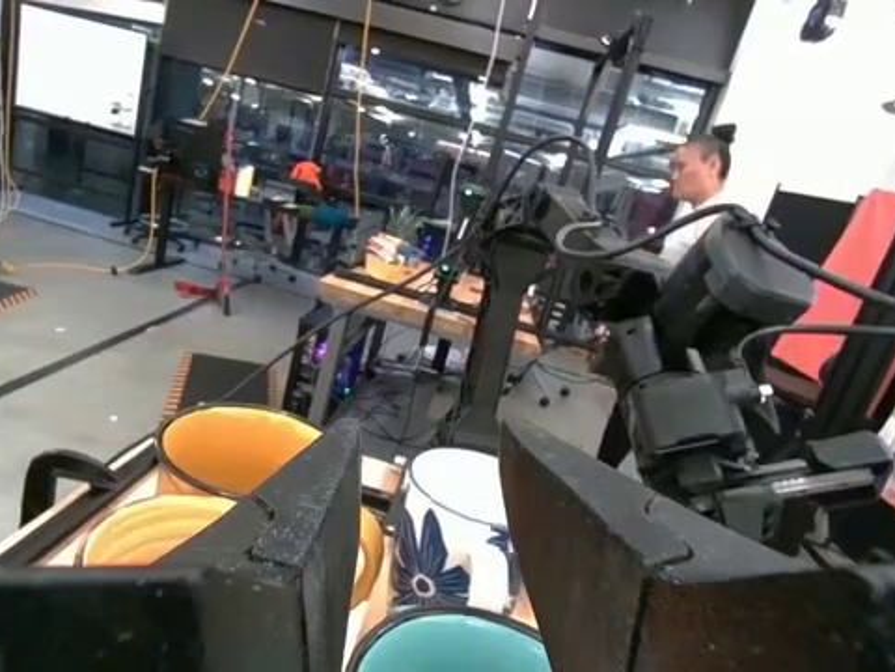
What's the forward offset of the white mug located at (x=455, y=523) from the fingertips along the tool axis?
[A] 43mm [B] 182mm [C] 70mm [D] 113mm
B

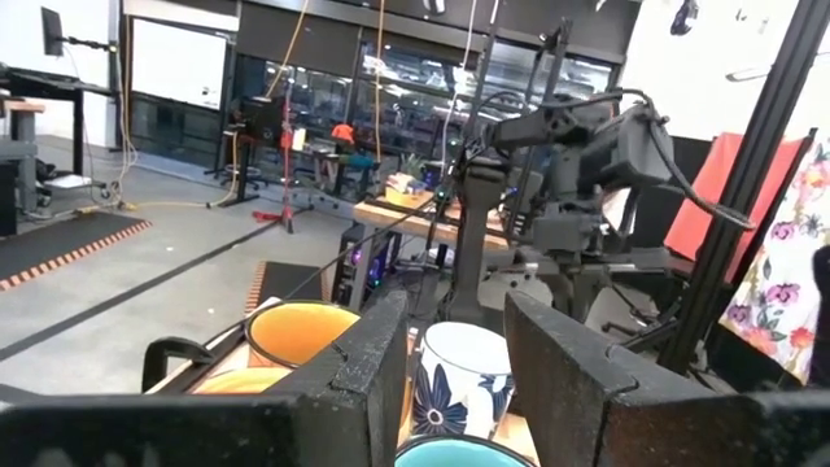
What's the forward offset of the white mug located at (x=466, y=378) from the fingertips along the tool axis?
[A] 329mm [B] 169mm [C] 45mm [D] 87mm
B

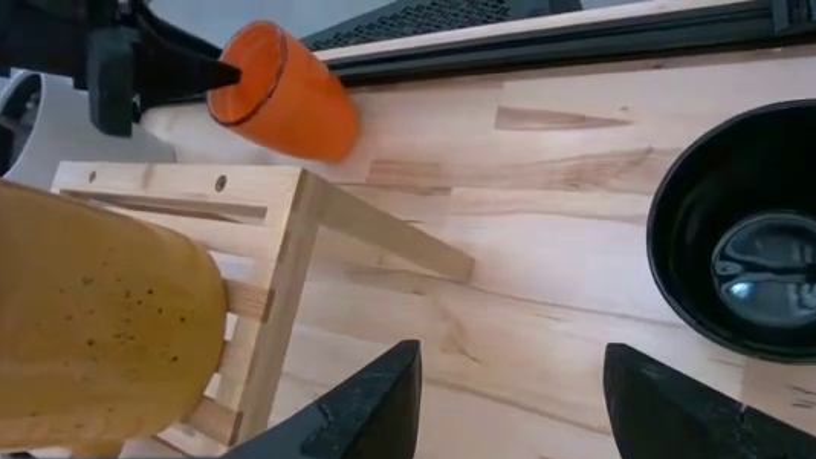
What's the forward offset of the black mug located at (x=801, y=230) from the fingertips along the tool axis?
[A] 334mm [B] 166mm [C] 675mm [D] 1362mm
B

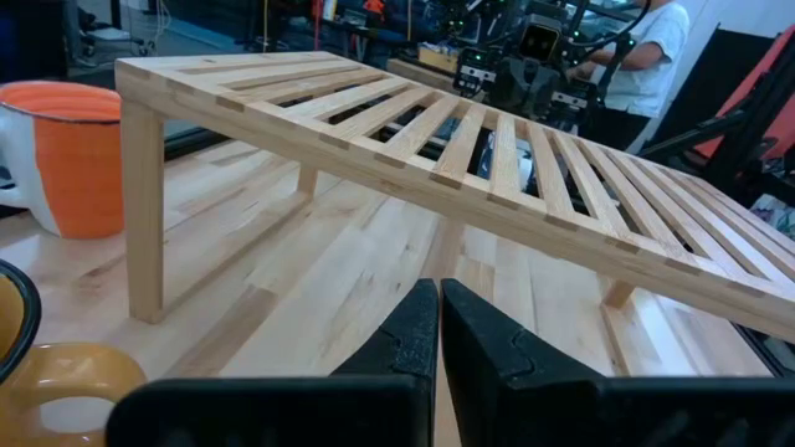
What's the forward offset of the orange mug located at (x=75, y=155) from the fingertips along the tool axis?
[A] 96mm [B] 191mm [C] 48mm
B

